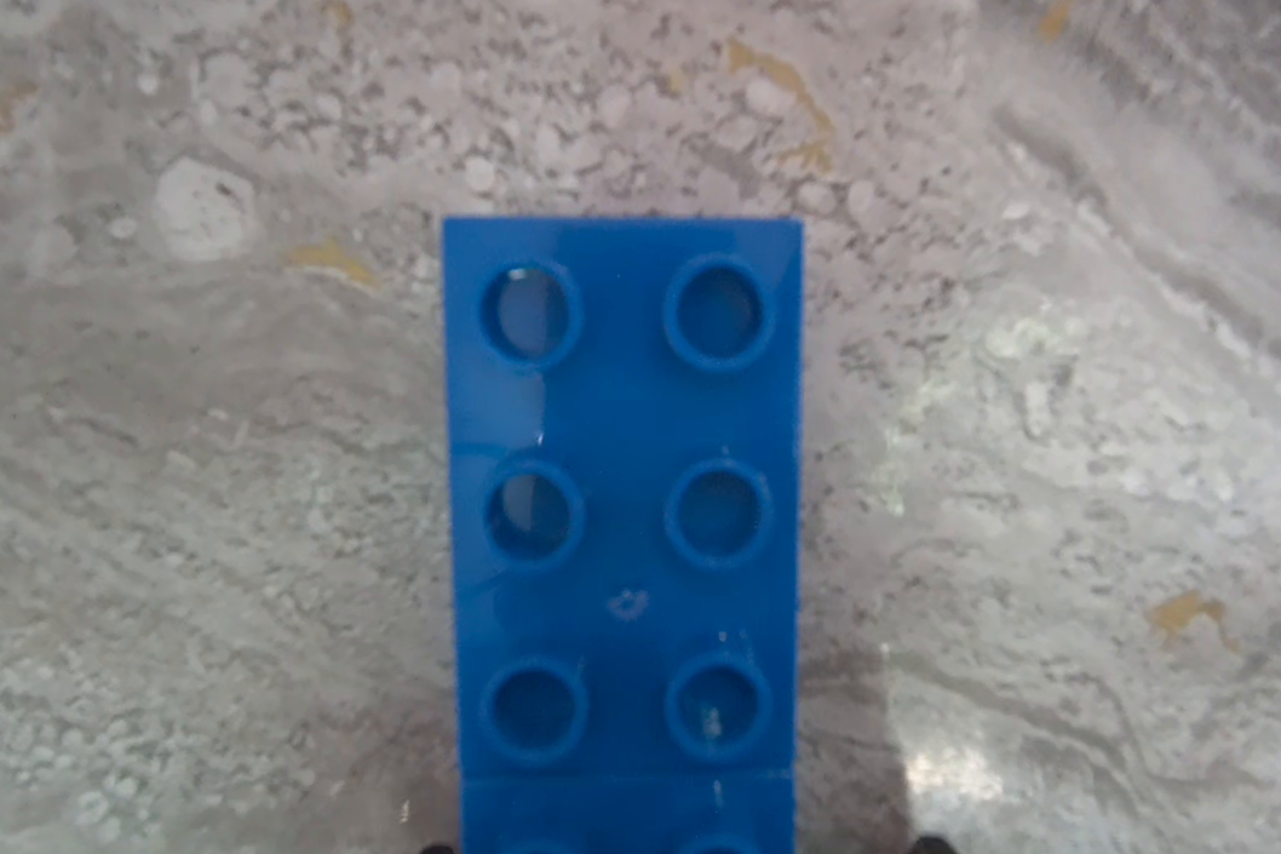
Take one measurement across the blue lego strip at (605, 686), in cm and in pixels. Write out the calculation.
Real size ≈ 3.1 cm
Edge pixels: (457, 686), (796, 686)
Size in pixels = 796 - 457 = 339 px
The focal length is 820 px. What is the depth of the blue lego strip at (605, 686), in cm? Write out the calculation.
Distance from the camera = focal length * real size / size in pixels = 820 * 3.1 / 339 = 7.5 cm
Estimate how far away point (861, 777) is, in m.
0.098
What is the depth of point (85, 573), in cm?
9.1
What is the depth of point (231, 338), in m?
0.089
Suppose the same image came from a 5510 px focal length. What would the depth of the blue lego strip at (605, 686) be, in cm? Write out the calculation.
Distance from the camera = focal length * real size / size in pixels = 5510 * 3.1 / 339 = 50.4 cm
